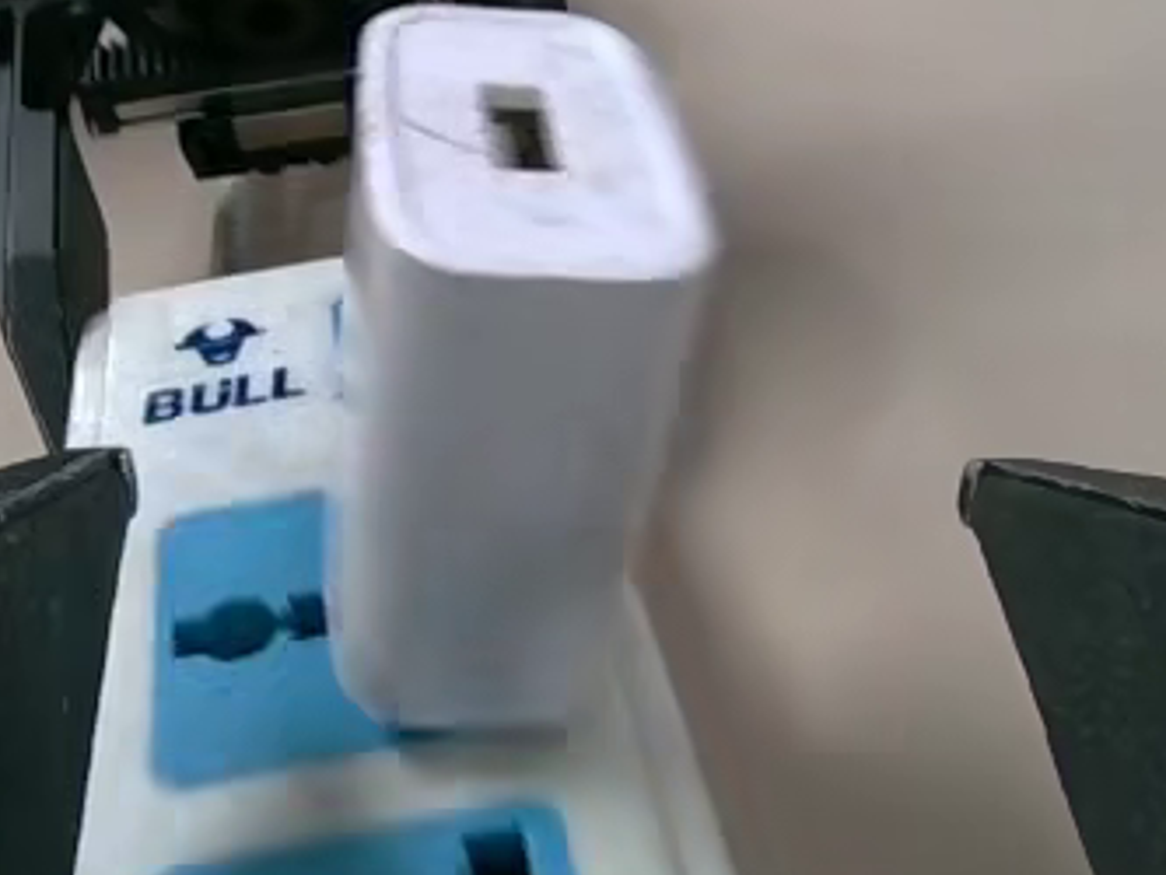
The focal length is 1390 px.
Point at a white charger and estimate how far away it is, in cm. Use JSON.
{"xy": [523, 365], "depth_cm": 8.8}
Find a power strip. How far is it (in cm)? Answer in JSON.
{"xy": [390, 834], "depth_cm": 11.3}
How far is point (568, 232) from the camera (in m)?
0.089
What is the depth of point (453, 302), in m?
0.085
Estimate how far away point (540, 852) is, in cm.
11.1
